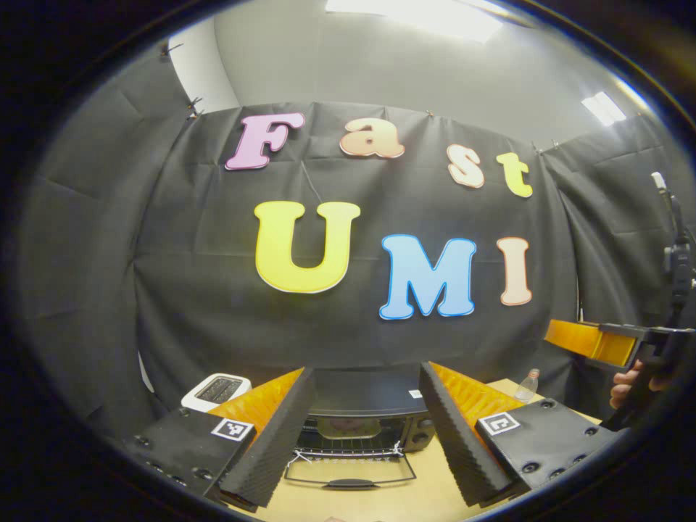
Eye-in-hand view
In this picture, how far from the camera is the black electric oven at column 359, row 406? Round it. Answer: About 39 centimeters.
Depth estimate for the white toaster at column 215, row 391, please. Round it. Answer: Depth: 43 centimeters.
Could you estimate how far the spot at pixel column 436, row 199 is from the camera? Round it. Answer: Roughly 79 centimeters from the viewpoint.
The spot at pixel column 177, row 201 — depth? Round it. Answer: 70 centimeters, roughly.
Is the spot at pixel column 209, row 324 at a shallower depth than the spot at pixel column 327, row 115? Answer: Yes
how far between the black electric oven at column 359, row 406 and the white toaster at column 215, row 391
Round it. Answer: The distance is about 36 centimeters.
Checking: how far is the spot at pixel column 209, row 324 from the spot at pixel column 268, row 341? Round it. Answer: I get 23 centimeters.
